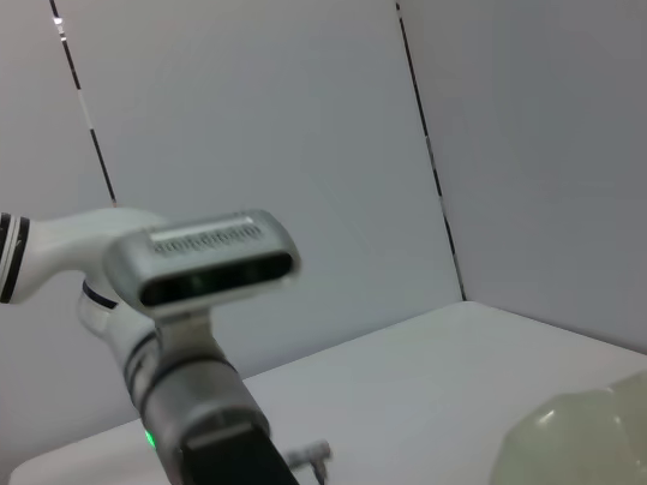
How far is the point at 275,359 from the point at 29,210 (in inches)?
13.95

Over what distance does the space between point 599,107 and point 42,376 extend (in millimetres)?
685

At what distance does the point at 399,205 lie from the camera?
0.965 m

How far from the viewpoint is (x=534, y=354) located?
763 millimetres

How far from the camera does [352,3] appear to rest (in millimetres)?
913

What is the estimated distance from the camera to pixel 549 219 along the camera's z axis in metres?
0.777

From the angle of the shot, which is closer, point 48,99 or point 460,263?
point 48,99

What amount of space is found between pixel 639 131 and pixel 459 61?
268 millimetres

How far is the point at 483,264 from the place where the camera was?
93.2cm

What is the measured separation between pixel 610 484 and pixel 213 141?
59.0 cm

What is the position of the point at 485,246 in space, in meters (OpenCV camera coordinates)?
(0.203, 0.005, 0.915)

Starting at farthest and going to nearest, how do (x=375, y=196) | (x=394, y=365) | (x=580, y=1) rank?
(x=375, y=196) → (x=394, y=365) → (x=580, y=1)

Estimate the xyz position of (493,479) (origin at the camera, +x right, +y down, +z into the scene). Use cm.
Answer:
(10.4, 14.5, 45.0)

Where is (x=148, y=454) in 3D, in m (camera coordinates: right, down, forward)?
(-0.183, 0.222, 0.766)

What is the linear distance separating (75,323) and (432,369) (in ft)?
1.410

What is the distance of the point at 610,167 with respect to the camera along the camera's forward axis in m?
0.670

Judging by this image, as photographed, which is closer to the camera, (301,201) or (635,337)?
(635,337)

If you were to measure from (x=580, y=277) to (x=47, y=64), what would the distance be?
2.073ft

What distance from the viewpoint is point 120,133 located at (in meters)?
0.862

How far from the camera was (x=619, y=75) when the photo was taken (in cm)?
62.4

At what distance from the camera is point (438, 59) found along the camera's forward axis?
881 millimetres

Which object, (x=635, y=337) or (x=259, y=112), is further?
(x=259, y=112)

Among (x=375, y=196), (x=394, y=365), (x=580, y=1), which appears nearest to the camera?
(x=580, y=1)
